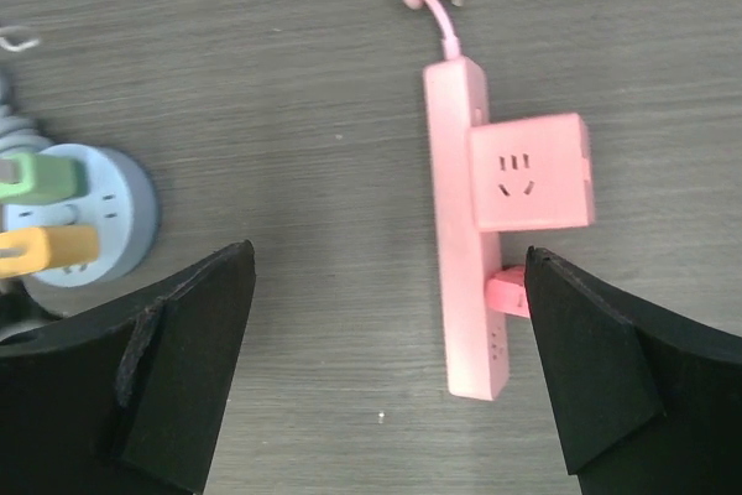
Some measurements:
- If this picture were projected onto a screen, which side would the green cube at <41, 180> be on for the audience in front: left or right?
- left
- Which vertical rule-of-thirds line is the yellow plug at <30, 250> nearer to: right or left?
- left
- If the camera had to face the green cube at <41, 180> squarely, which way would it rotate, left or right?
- left
